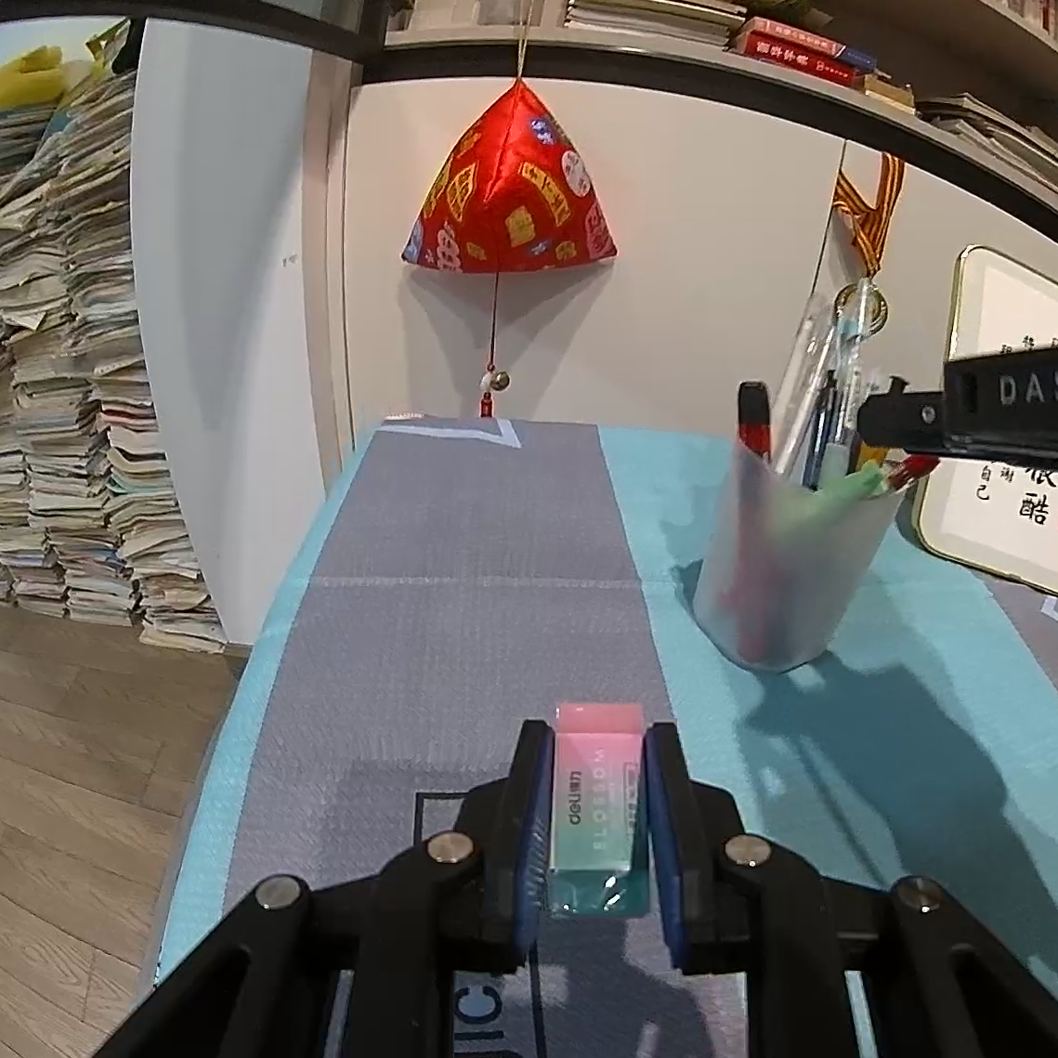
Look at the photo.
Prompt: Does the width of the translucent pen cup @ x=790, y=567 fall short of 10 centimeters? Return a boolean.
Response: True

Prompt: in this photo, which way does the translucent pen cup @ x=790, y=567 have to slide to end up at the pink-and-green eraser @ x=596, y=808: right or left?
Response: left

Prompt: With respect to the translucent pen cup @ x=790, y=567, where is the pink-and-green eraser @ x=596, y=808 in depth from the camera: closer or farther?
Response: closer

